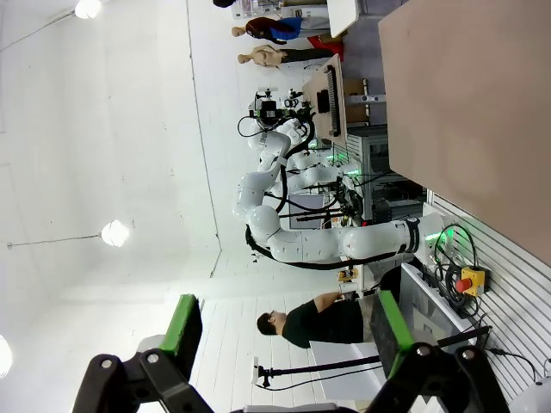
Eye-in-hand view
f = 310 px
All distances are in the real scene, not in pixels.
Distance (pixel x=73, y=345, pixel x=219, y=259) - 2.85 meters
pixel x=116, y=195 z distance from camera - 5.14 meters
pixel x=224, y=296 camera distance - 4.27 meters
